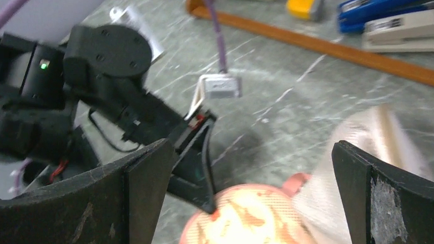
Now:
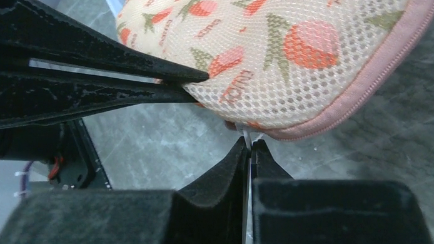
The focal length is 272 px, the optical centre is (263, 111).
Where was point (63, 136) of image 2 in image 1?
[69, 144]
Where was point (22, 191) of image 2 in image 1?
[16, 187]
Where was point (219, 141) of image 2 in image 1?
hidden
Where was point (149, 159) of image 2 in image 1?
hidden
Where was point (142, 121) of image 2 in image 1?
hidden
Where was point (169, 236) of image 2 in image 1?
on the gripper
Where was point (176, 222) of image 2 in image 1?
on the gripper
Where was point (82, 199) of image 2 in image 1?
on the gripper
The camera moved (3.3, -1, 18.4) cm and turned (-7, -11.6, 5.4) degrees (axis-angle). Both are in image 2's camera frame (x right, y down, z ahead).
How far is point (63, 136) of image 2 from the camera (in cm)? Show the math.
Match in image 1: (69, 144)
Lens distortion: small
Corrected for the turn = (69, 144) rotated by (7, 11.6, -5.4) degrees = (146, 122)
Parallax in x = 146 - 63 = 83 px
Pixels from centre = 146 - 263 = -117 px
Depth = (focal length * move right - pixels from centre * move ahead) / parallax = (272 * 3.3 - (-117) * 18.4) / 83 = (897.6 - (-2152.8)) / 83 = 3050.4 / 83 = 36.8 cm
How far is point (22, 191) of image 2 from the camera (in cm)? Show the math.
Match in image 1: (16, 187)
Lens distortion: small
Corrected for the turn = (16, 187) rotated by (7, 11.6, -5.4) degrees = (112, 161)
Parallax in x = 112 - 22 = 90 px
Pixels from centre = 112 - 263 = -151 px
Depth = (focal length * move right - pixels from centre * move ahead) / parallax = (272 * 3.3 - (-151) * 18.4) / 90 = (897.6 - (-2778.4)) / 90 = 3676 / 90 = 40.8 cm
